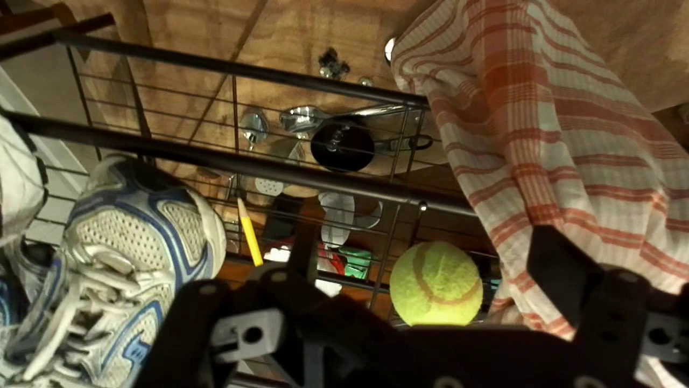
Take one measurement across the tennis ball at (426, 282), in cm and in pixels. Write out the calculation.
Physical size ≈ 6.1 cm
Edge pixels: (389, 283), (482, 282)
Apparent size = √((482 − 389)² + (283 − 282)²) = 93 px
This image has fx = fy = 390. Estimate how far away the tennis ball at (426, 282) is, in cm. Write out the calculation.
Distance from the camera = focal length × physical size / apparent size = 390 × 6.1 / 93 = 25.6 cm
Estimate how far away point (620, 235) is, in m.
0.236
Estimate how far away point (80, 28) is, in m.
0.460
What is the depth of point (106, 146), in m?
0.279
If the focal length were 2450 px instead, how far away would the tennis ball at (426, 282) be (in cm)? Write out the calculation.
Distance from the camera = focal length × physical size / apparent size = 2450 × 6.1 / 93 = 160.7 cm
